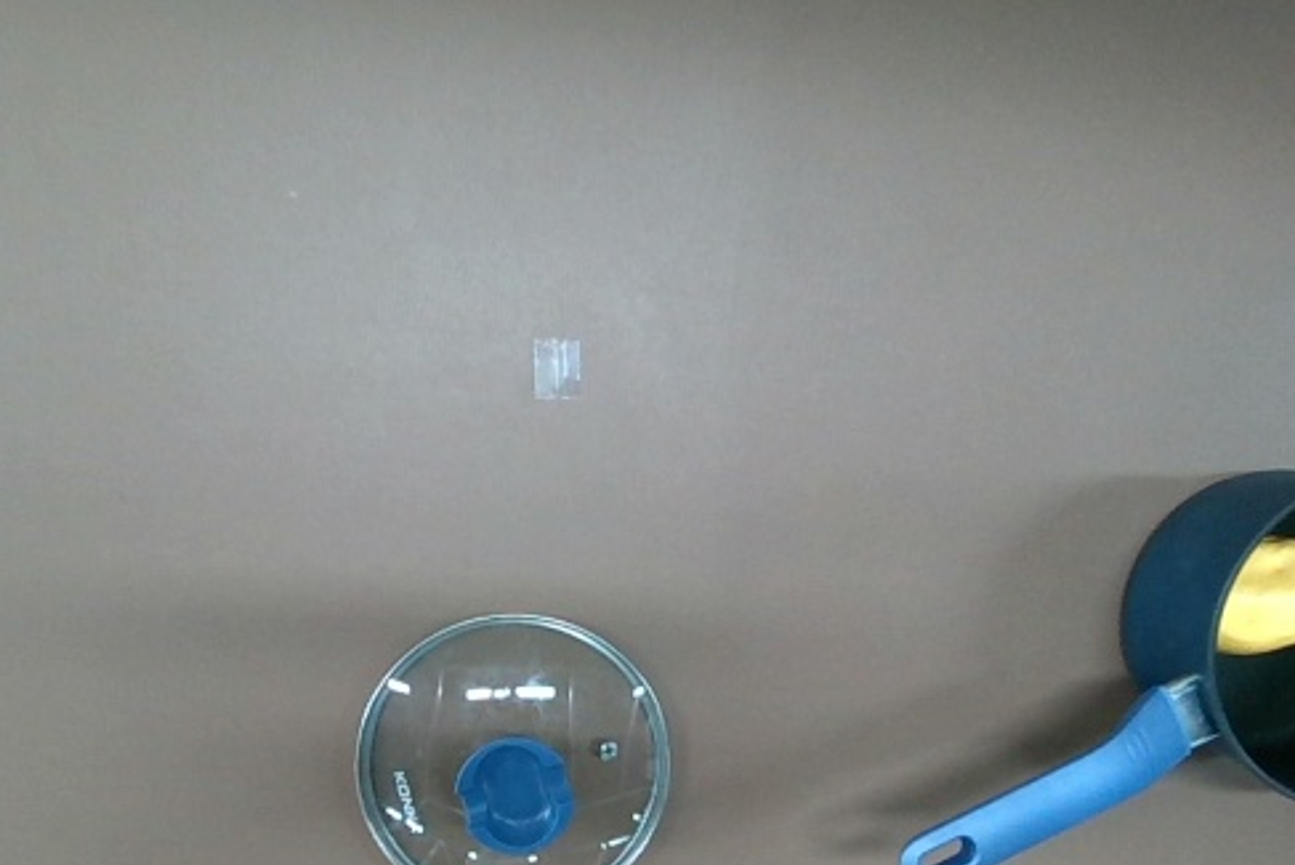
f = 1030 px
How far is the blue knob from where the picture was taken?

The distance between the lens and the blue knob is 54.1 centimetres.

The blue knob less wide than 3 centimetres? Return a boolean.

false

